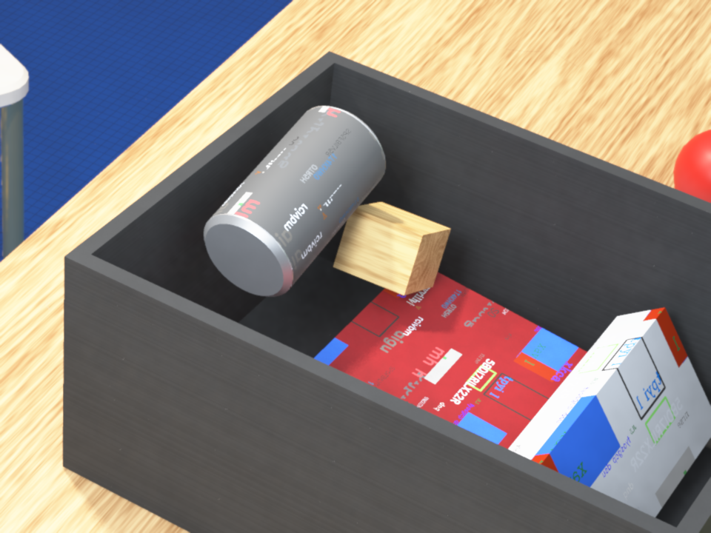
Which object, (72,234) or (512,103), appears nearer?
(72,234)

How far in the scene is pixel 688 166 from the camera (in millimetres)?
1490

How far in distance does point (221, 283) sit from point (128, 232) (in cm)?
15.7

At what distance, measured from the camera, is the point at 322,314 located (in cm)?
137.7

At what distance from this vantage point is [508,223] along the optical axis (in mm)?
1321

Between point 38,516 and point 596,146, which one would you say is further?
point 596,146

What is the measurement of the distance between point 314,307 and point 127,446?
0.783 feet

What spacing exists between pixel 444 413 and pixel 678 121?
53.1cm

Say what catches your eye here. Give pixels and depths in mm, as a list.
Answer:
- can [295, 201]: 1187 mm

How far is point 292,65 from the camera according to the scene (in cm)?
164.9

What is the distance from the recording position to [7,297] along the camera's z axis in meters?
1.363

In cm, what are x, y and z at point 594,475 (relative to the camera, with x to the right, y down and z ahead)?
(14.5, 12.7, 117.0)

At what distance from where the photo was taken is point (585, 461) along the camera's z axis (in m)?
1.165

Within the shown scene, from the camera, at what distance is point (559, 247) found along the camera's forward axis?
51.52 inches

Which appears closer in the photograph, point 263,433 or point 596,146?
point 263,433

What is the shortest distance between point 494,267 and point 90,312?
32.8 centimetres

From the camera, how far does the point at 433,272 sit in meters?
1.289

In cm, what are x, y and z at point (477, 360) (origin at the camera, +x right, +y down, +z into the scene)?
(7.9, 6.1, 125.1)
